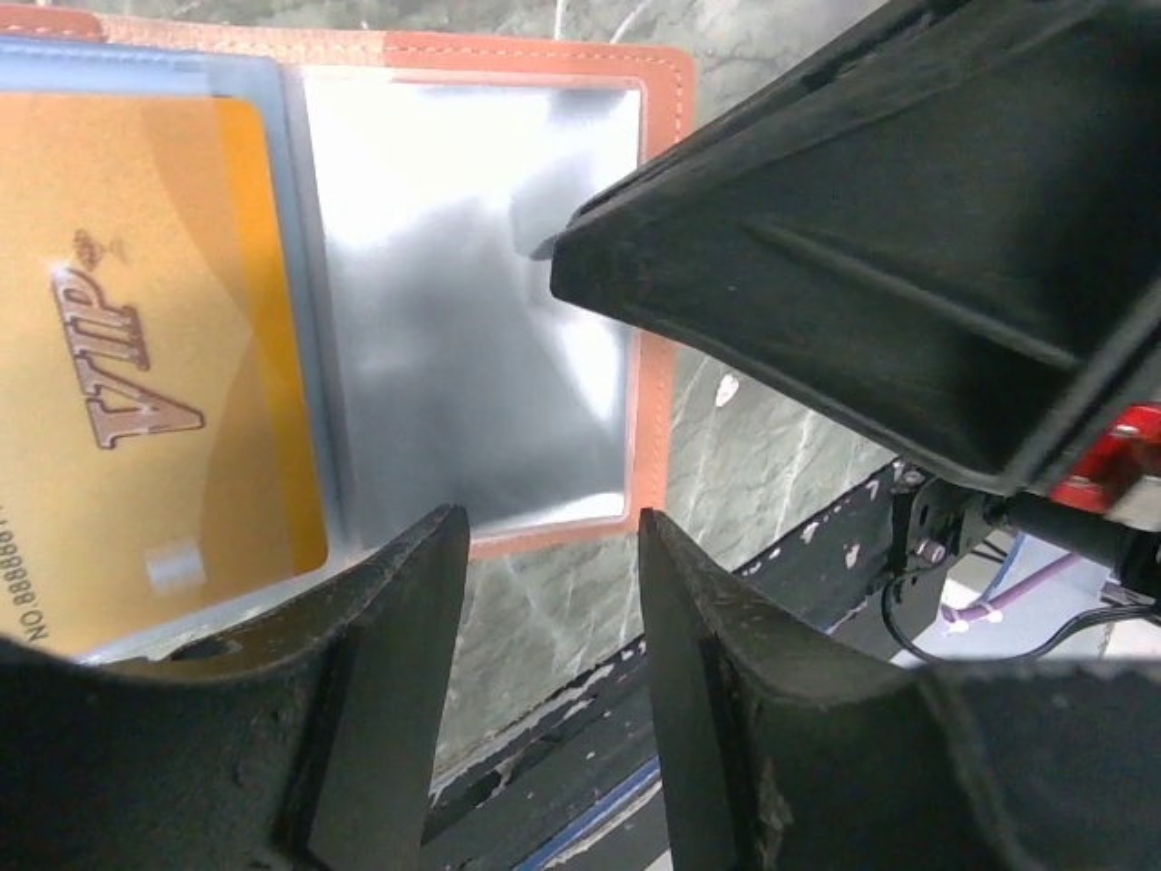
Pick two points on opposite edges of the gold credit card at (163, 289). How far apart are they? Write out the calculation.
Real size ≈ 8.7 cm
Opposite edges: (163, 98), (163, 621)
Apparent size = 621 - 98 = 523 px
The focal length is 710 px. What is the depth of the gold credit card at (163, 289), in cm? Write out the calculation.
Depth = focal length × real size / apparent size = 710 × 8.7 / 523 = 11.8 cm
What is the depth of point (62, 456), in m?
0.109
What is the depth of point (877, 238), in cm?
9.8
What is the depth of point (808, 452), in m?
0.259
